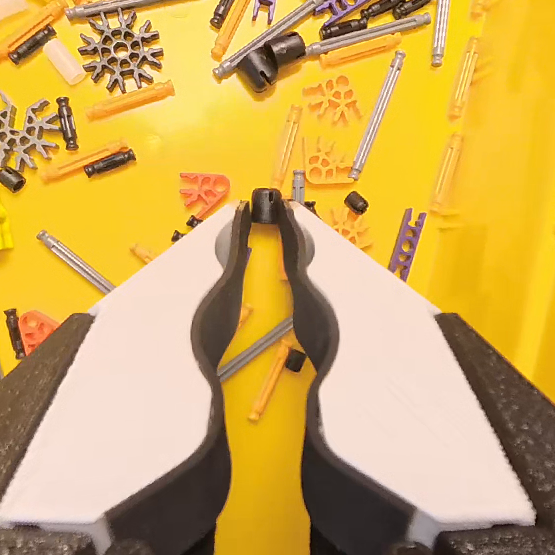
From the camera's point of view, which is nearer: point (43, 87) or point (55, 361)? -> point (55, 361)
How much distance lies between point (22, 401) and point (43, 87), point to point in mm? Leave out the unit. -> 103
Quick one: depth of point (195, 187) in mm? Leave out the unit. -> 153
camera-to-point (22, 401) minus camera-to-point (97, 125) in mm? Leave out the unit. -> -72
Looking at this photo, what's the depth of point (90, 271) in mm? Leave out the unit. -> 151
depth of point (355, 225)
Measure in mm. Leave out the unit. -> 161
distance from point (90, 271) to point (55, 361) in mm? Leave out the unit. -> 69
